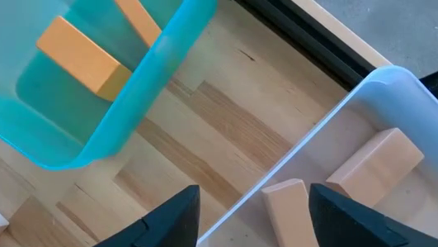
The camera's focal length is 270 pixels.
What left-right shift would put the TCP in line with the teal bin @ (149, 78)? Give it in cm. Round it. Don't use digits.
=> Seven centimetres to the left.
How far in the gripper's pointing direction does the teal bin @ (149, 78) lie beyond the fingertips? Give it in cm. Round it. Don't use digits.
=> Nine centimetres.
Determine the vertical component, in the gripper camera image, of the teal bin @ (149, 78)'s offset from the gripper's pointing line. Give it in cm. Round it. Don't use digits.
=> Four centimetres up.
